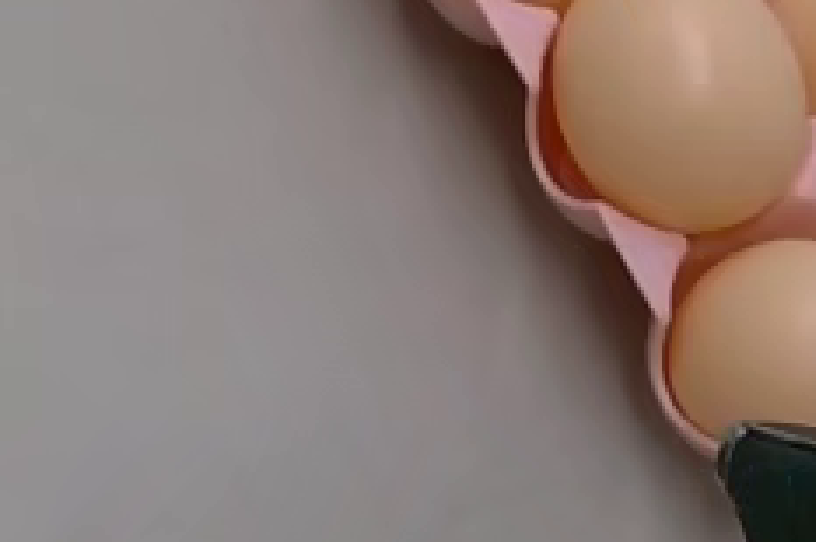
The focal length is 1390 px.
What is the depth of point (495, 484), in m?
0.24
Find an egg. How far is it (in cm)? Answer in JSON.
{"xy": [681, 99], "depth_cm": 22.3}
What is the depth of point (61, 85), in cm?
26.2
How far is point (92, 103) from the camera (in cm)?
26.1
